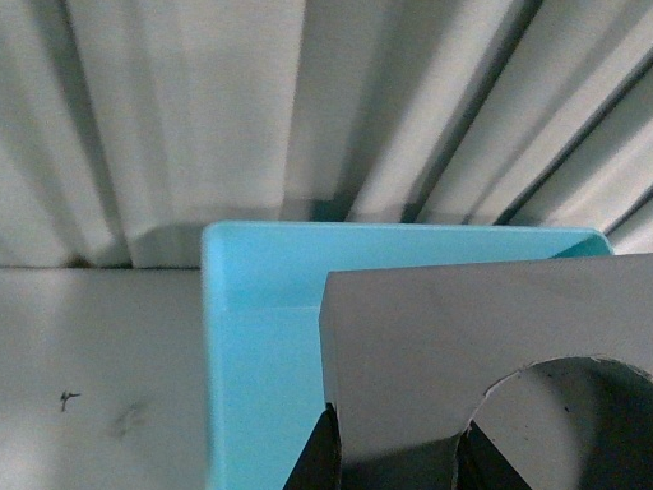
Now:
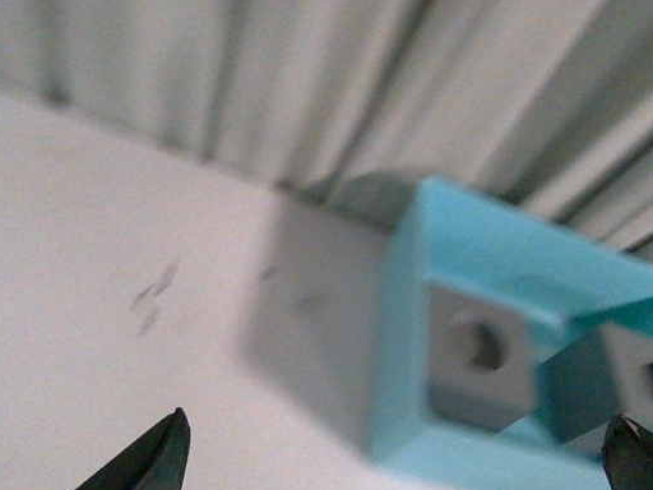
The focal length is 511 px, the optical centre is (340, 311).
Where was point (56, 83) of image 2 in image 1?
out of view
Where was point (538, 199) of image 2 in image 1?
[373, 194]
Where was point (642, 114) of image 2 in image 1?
[447, 66]
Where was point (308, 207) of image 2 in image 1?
[114, 279]
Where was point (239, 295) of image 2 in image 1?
[34, 441]
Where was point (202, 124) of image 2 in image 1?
out of view
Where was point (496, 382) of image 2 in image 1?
hidden
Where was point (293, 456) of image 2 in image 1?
out of view
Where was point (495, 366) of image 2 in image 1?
hidden
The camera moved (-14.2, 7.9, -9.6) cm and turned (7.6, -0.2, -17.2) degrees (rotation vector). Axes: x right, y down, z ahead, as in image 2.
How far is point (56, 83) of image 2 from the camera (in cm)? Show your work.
Same point in image 1: out of view, so can't triangulate
Depth ≈ 44.2 cm
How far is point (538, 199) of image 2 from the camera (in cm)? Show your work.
Same point in image 1: (373, 194)
Lens distortion: small
With the camera's turn undone = (373, 194) rotated by (-7.6, 0.2, 17.2) degrees = (397, 277)
Disparity in x = 397 - 538 = -141 px
Pixels from centre = 397 - 340 = 57 px
Depth = (focal length * move right - pixels from centre * move ahead) / disparity = (511 * (-14.2) - 57 * (-9.6)) / (-141) = (-7256.2 - (-547.2)) / (-141) = -6709 / (-141) = 47.6 cm
